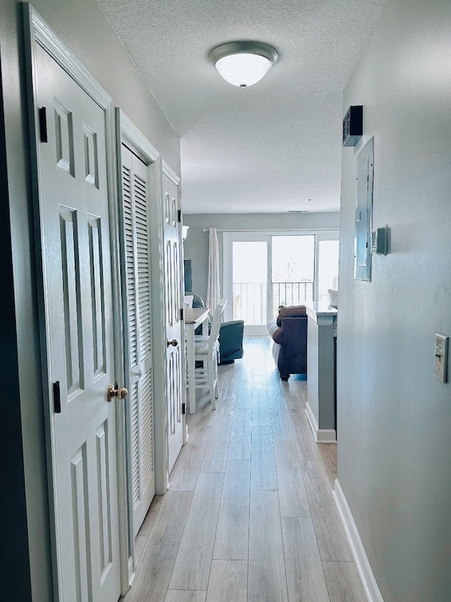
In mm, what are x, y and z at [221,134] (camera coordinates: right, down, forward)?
(-32, -1263, 3536)

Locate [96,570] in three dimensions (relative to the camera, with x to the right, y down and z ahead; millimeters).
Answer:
(-465, 968, 1643)

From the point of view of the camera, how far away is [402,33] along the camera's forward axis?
61.3 inches

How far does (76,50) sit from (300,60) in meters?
1.17

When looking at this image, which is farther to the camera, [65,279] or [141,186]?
[141,186]

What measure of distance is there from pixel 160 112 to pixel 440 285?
228 centimetres

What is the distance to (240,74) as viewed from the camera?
2192mm

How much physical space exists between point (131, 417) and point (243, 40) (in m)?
1.81

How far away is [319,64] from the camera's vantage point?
231 centimetres

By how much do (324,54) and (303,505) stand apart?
243cm

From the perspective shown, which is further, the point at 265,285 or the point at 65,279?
the point at 265,285

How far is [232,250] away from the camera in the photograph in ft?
30.1

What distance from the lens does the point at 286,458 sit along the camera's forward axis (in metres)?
3.40

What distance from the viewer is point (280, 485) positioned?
296 centimetres

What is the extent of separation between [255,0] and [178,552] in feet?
8.05

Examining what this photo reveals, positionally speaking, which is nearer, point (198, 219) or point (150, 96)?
point (150, 96)

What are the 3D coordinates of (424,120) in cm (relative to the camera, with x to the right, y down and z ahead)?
(57, -52, 133)

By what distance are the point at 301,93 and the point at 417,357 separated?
6.26 ft

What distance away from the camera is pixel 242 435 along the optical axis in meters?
3.88

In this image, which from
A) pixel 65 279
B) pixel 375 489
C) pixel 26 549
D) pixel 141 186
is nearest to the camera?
pixel 26 549

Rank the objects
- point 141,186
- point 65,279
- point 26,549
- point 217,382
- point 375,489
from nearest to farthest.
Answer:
1. point 26,549
2. point 65,279
3. point 375,489
4. point 141,186
5. point 217,382

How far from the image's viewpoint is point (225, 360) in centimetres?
678

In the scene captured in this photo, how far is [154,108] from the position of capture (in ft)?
9.01
